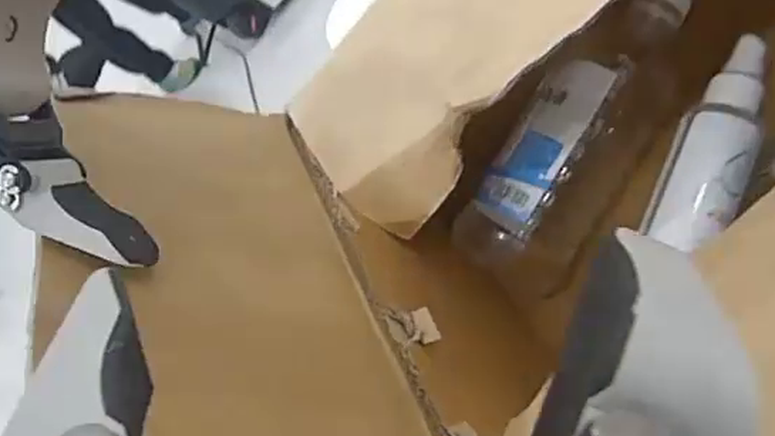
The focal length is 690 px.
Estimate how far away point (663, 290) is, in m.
0.094
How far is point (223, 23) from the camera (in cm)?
241.5
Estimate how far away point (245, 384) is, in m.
0.218
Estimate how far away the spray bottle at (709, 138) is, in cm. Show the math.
Physical span ≈ 3.8 cm
Opposite edges: (681, 127), (756, 158)
Span in the image = sqrt((756 - 681)^2 + (158 - 127)^2) = 81 px
Depth = focal length * physical span / span in the image = 690 * 3.8 / 81 = 32.4 cm
